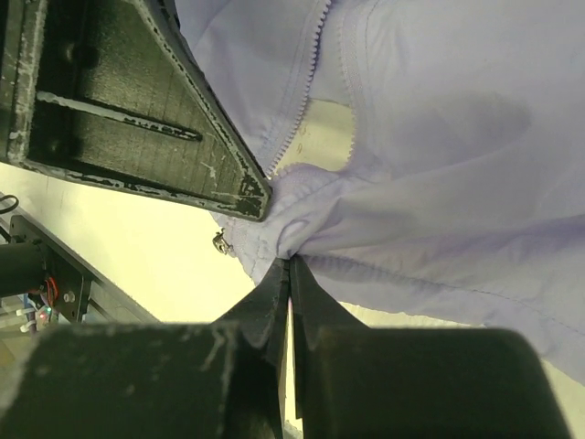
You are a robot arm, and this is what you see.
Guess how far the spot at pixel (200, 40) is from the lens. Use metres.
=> about 0.235 m
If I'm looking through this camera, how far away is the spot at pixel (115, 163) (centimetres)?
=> about 12.4 cm
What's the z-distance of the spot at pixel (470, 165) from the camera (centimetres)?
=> about 17.3 cm
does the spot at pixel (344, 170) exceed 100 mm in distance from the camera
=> yes
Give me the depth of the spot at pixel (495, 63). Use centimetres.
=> about 16.2 cm
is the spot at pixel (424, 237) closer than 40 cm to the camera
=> yes
